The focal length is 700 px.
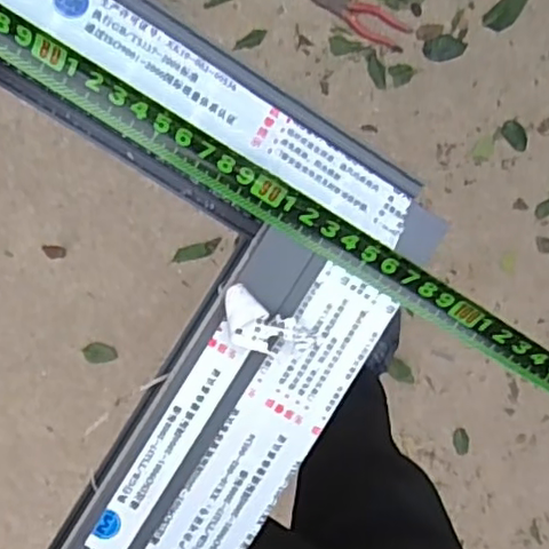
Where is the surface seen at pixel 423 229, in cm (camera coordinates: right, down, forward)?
(6.3, -1.9, 29.6)

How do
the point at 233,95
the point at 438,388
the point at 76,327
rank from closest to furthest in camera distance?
1. the point at 233,95
2. the point at 76,327
3. the point at 438,388

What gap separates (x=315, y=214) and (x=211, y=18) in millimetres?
971

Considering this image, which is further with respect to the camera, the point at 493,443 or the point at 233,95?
the point at 493,443

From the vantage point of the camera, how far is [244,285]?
29.2cm

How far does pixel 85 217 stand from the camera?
1174 millimetres

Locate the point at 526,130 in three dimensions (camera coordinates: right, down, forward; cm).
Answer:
(46.3, -26.4, 128.5)

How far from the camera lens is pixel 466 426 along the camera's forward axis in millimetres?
1342

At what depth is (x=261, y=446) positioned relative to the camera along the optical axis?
29.9 cm

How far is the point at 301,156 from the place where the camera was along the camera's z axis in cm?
28.7

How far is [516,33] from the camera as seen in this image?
4.118ft

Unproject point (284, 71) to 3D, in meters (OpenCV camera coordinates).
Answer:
(0.017, -0.348, 1.196)

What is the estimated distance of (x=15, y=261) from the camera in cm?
118.2

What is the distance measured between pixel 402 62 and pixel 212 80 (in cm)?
102.4

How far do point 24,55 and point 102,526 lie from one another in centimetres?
19.3

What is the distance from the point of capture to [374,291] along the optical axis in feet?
0.979

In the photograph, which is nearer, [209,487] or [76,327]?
[209,487]

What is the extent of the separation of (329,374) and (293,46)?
3.252 feet

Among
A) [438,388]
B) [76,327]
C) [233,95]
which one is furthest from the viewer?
[438,388]

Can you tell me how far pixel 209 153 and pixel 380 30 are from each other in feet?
3.369

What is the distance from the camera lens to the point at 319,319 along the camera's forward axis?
0.296 m

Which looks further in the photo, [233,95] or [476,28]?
[476,28]

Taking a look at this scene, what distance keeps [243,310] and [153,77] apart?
0.099m
